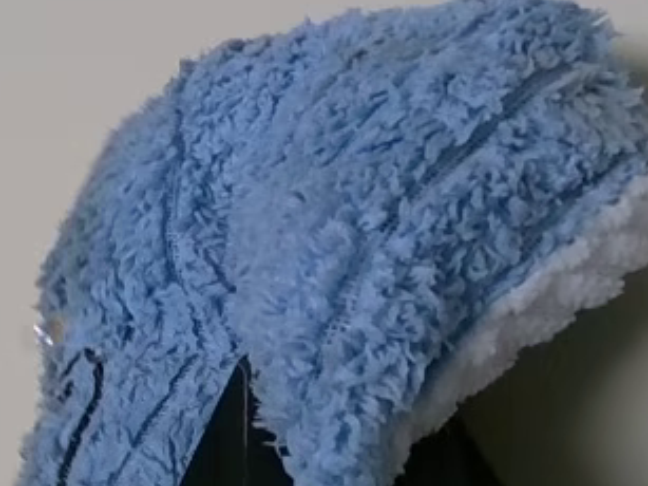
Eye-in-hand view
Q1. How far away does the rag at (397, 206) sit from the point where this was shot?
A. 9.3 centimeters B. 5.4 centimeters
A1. A.

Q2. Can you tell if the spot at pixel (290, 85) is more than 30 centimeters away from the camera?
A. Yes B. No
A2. B.

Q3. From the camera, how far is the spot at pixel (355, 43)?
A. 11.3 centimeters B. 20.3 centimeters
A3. A.

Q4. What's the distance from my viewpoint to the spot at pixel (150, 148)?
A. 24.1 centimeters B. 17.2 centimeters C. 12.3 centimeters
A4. C.

